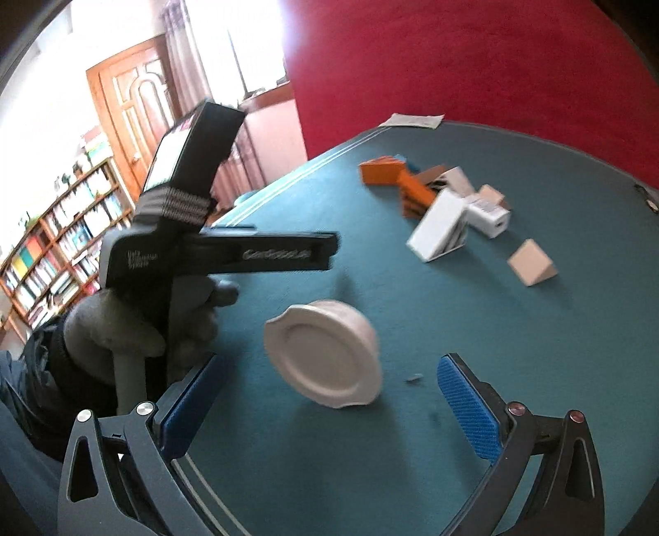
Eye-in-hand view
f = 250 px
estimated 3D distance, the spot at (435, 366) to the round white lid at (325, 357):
2.6 inches
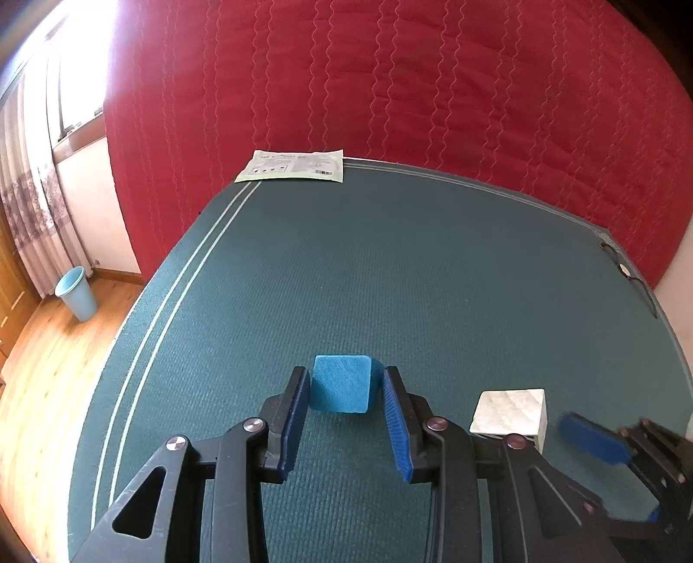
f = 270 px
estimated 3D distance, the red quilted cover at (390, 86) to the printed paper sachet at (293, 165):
8.1 inches
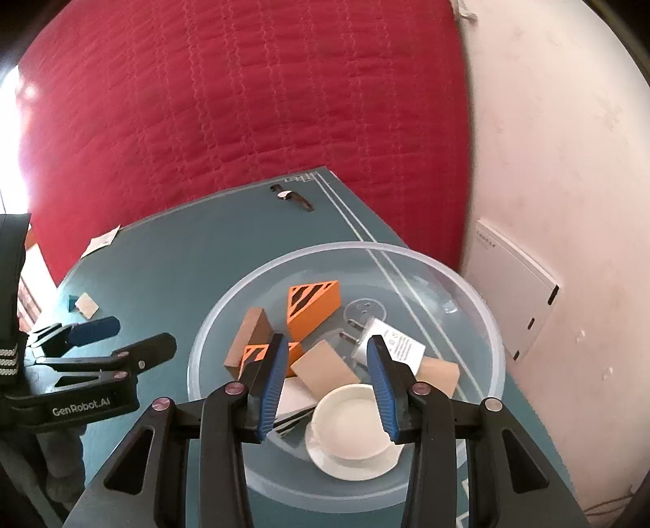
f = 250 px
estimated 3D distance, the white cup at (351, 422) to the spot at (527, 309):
29.2 inches
